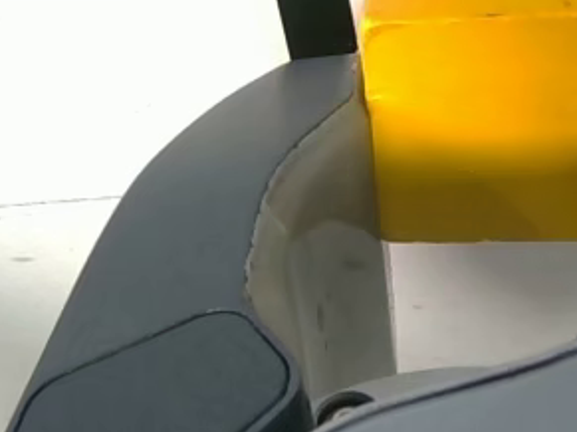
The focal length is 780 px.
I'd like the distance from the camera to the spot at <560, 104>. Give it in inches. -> 4.0
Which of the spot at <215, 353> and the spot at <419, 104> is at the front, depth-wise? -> spot at <215, 353>
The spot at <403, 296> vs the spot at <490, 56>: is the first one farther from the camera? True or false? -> true
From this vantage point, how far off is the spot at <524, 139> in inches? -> 4.1
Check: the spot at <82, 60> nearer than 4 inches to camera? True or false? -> false
